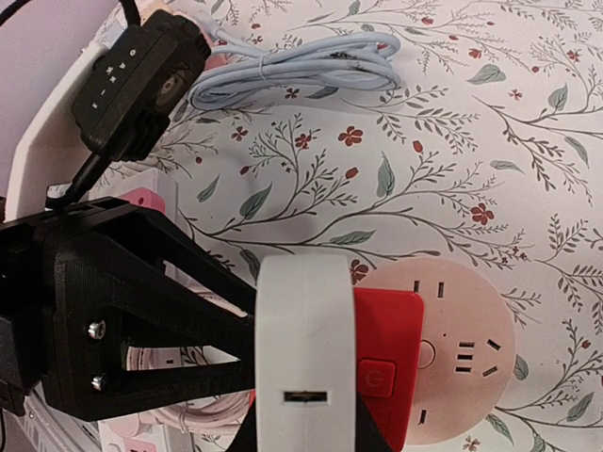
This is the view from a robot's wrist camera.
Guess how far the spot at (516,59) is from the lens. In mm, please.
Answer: ~196 millimeters
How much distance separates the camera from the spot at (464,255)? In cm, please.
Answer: ~17.7 centimeters
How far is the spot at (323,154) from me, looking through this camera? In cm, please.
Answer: ~22.5 centimeters
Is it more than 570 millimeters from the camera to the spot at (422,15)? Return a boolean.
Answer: false
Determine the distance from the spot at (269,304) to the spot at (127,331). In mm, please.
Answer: ~106 millimeters
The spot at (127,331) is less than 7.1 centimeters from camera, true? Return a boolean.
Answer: false
